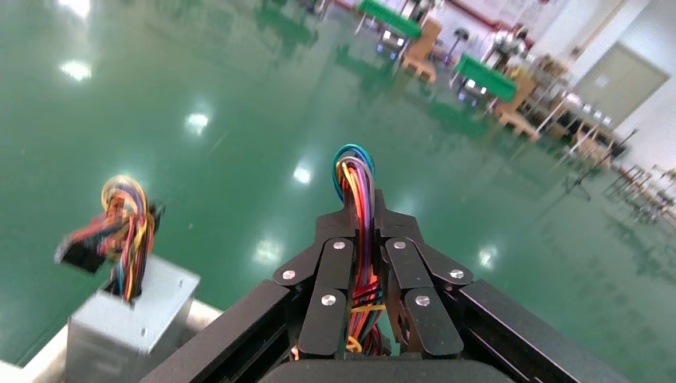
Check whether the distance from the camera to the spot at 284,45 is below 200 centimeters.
No.
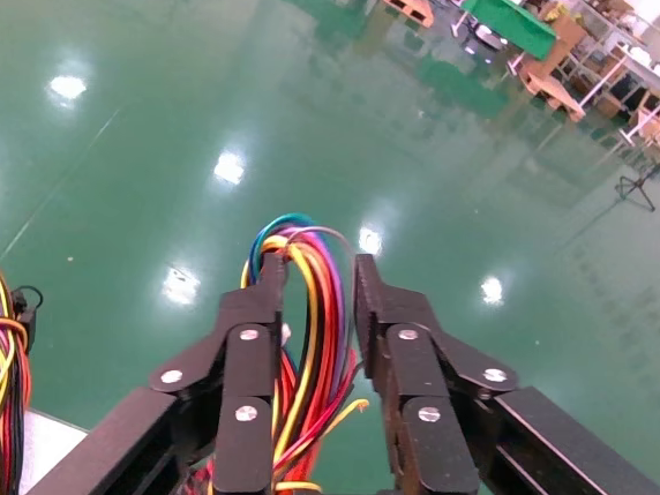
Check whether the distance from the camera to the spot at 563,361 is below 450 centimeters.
Yes.
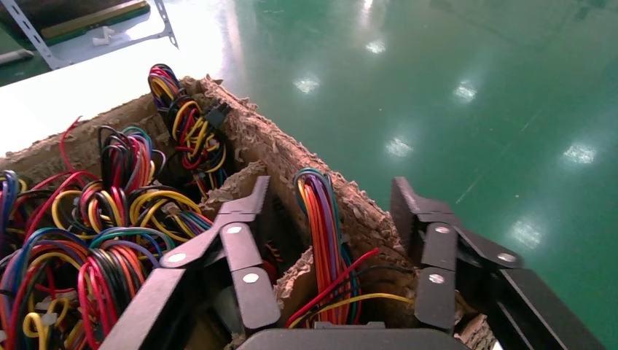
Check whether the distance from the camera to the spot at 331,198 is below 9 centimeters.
No.
